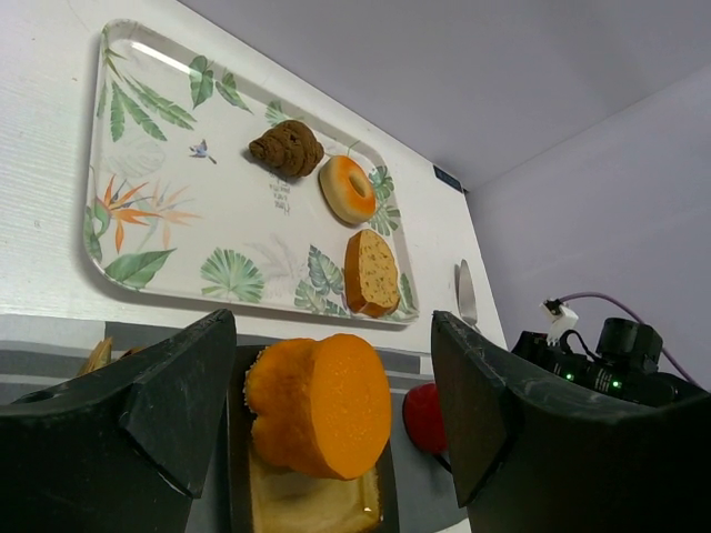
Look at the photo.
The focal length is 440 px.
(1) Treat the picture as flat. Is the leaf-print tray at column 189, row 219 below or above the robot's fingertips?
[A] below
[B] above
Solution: B
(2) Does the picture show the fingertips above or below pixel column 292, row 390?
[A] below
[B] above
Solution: B
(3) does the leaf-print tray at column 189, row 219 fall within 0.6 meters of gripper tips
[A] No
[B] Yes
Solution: B
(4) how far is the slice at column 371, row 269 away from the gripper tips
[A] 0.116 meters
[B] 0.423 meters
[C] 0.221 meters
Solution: B
